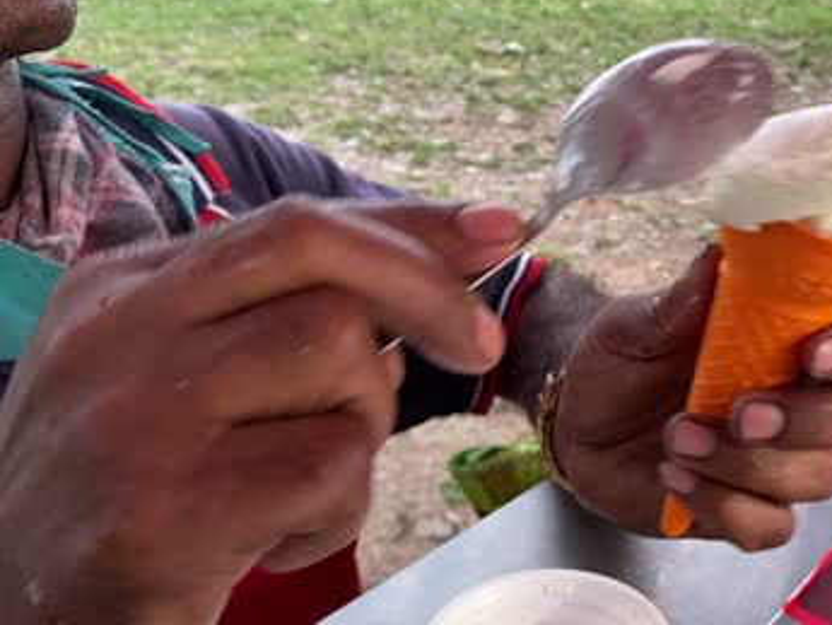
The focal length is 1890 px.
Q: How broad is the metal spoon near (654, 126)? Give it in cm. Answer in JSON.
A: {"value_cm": 3.7}
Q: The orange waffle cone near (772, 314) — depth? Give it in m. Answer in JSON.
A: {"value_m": 0.551}
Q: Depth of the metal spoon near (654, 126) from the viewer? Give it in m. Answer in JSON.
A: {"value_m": 0.532}
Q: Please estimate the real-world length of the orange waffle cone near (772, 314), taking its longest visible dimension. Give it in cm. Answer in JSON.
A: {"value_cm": 9.8}
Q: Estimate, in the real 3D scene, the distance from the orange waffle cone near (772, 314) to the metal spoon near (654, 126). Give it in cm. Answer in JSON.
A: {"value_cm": 6.6}
